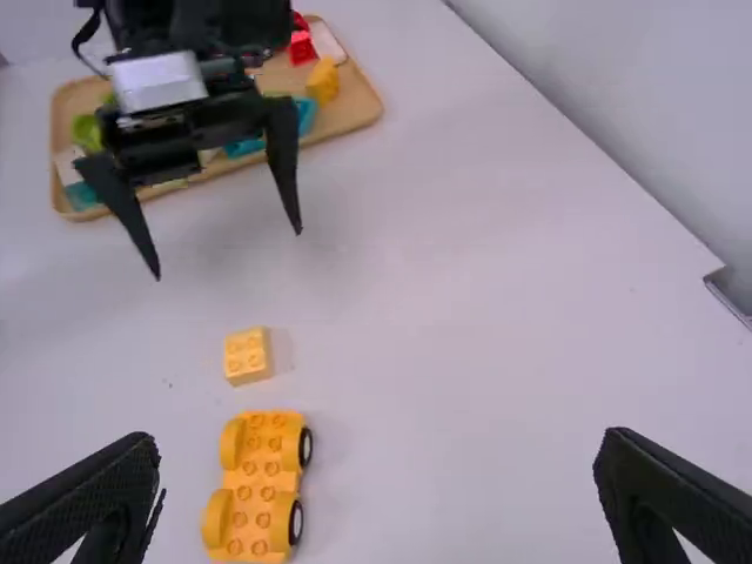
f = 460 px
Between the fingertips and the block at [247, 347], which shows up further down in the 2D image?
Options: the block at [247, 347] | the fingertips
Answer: the fingertips
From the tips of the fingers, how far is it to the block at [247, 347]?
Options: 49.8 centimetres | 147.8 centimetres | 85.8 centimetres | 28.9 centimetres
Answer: 28.9 centimetres
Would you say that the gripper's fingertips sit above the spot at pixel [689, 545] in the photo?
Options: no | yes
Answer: yes
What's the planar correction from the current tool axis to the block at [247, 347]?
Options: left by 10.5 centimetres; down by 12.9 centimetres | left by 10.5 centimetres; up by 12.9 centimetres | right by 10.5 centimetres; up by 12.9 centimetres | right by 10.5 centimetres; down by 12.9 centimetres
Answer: left by 10.5 centimetres; down by 12.9 centimetres
